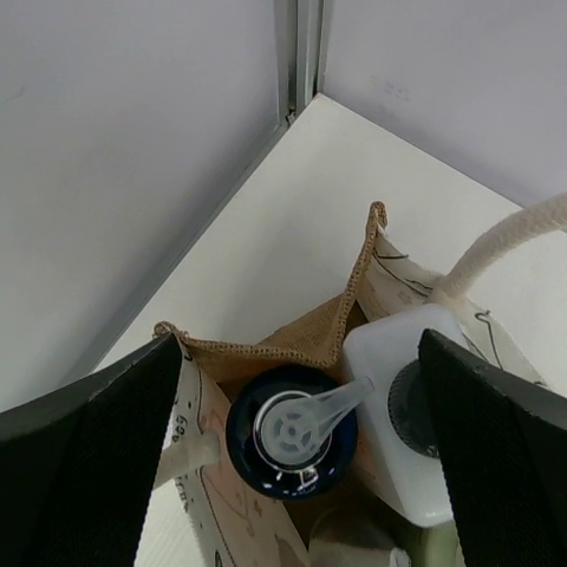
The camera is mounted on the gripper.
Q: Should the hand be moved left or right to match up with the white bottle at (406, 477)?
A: Right for the white bottle at (406, 477).
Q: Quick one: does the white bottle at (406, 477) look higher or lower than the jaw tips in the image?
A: In the image, the white bottle at (406, 477) appears lower than the jaw tips.
